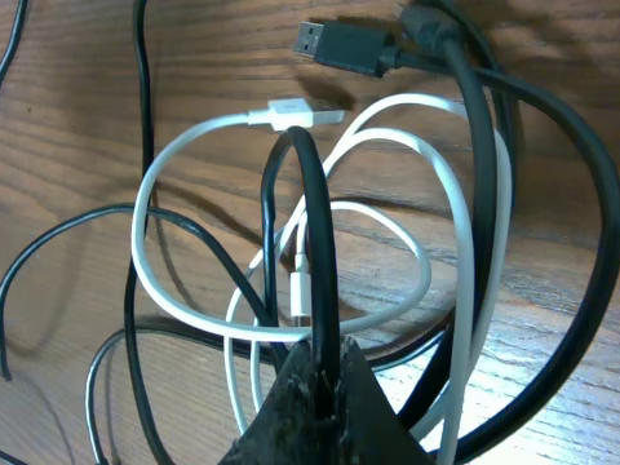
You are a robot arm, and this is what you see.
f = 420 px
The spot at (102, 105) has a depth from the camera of 232 mm.
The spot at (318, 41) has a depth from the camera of 151 mm.
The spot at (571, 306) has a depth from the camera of 124 mm.
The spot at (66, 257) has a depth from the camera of 264 mm.
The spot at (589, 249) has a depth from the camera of 121 mm.
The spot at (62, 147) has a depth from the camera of 256 mm.
